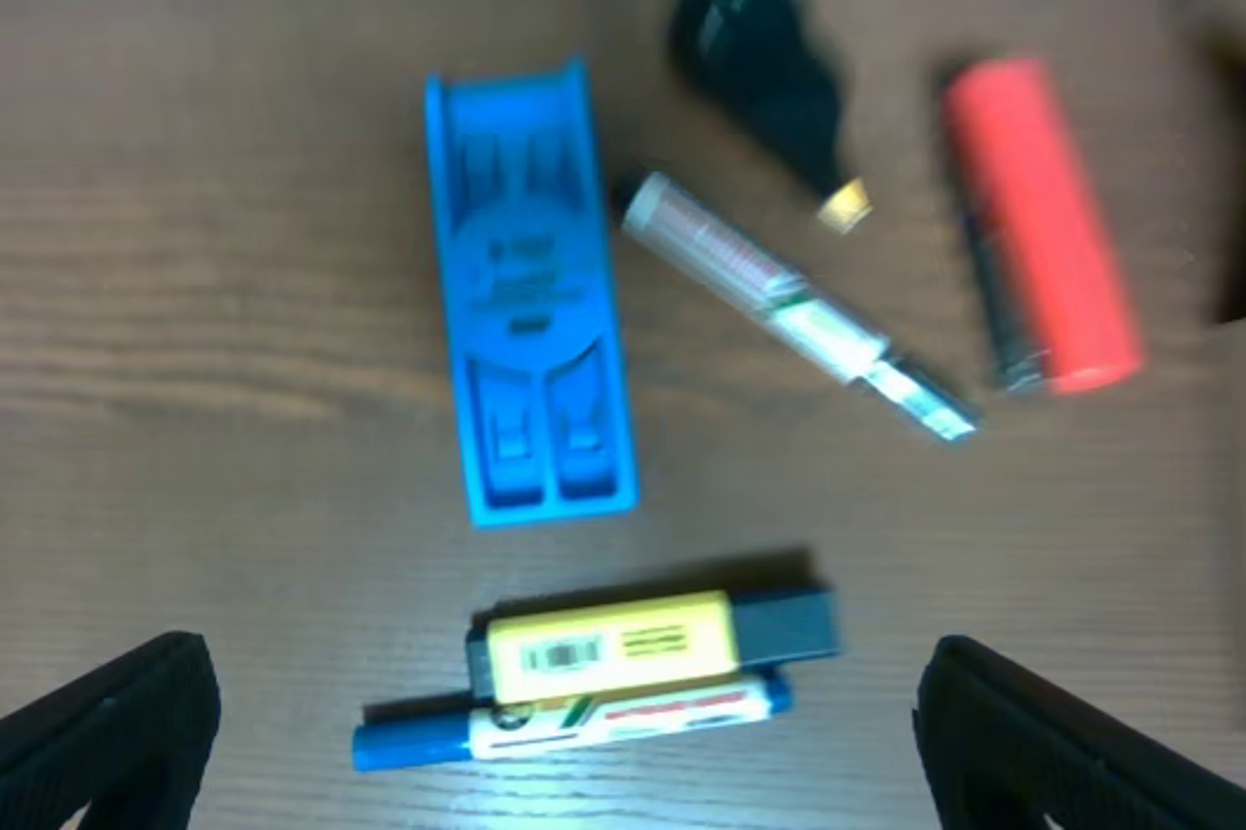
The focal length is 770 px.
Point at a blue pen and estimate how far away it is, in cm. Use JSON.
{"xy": [532, 727], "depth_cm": 23.8}
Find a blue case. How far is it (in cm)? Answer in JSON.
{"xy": [516, 179], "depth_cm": 24.9}
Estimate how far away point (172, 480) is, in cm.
26.2
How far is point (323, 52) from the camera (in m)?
0.27
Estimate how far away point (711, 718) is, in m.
0.24
